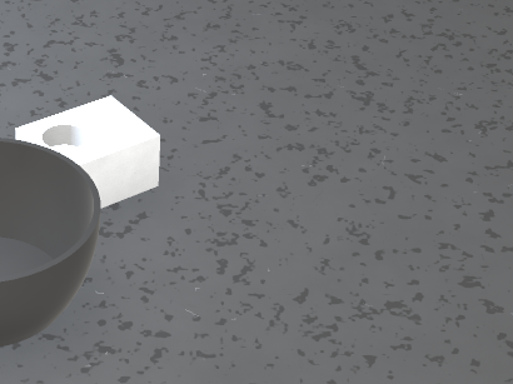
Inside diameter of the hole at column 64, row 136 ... 0.03 m
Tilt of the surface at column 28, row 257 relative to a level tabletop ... 0°
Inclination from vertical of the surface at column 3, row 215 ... 25°
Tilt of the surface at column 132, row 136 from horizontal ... 1°
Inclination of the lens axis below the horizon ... 36°
